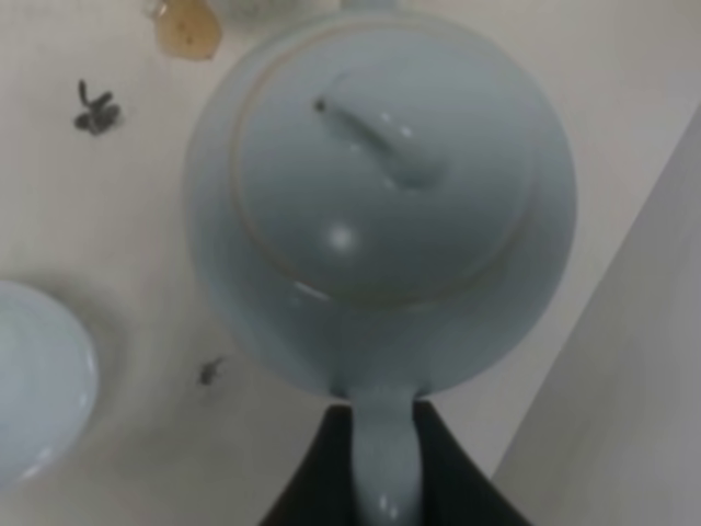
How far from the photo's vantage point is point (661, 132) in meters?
0.352

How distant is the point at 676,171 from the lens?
0.377m

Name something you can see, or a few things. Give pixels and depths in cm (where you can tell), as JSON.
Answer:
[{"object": "teacup", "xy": [32, 395], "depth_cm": 17.6}, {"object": "blue porcelain teapot", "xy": [378, 187]}]

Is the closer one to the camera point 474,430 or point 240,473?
point 240,473

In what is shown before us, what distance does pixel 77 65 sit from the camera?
182 millimetres

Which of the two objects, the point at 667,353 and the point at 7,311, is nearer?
the point at 7,311

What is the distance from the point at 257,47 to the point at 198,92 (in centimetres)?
2.4

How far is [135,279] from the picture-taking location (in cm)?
21.2

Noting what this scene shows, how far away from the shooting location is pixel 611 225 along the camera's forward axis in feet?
1.166

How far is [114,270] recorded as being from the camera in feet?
0.681

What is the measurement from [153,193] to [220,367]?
70mm

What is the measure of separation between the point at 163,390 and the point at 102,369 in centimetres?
2.4

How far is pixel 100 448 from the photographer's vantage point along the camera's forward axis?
0.224 metres

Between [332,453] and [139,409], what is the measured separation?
0.153m

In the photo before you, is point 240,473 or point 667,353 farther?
point 667,353

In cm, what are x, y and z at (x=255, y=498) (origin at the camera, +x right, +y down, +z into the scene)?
(-4.0, 9.5, 27.3)

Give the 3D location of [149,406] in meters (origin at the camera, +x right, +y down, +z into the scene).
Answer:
(-0.070, 0.048, 0.230)

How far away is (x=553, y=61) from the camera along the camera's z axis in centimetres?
29.0
